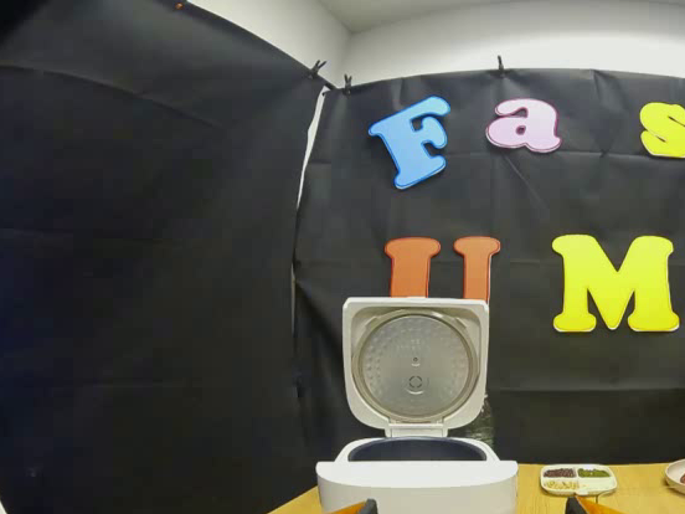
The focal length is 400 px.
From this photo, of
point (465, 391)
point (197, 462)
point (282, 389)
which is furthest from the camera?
point (282, 389)

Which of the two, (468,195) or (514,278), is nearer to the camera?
(514,278)

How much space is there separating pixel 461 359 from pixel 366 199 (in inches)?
29.24

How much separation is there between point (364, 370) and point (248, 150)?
2.615 ft

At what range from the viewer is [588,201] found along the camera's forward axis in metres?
0.916

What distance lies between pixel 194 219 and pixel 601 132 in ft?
3.714

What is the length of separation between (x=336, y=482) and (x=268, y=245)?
85.2cm

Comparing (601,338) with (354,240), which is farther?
(354,240)

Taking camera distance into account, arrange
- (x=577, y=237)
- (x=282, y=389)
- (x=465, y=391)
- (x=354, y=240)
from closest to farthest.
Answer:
(x=465, y=391), (x=577, y=237), (x=282, y=389), (x=354, y=240)

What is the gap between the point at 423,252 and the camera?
1.080 m

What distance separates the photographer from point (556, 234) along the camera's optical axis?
3.067 feet

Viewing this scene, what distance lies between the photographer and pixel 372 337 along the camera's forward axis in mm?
590

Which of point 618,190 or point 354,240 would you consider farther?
point 354,240

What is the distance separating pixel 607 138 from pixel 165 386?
4.475 ft

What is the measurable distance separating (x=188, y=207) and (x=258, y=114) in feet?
1.284

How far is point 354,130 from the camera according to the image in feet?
4.254

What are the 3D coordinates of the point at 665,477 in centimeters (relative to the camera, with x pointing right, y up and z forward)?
(56.4, -45.0, 43.1)

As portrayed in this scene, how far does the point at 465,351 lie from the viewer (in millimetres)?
566

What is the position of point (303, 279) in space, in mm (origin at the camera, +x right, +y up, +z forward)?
(-116, -72, 1169)

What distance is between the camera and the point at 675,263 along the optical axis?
2.463 ft

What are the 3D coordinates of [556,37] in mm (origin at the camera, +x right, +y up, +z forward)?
(656, 988, 1128)

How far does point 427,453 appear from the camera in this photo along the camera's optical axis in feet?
1.756

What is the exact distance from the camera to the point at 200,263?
3.090 feet
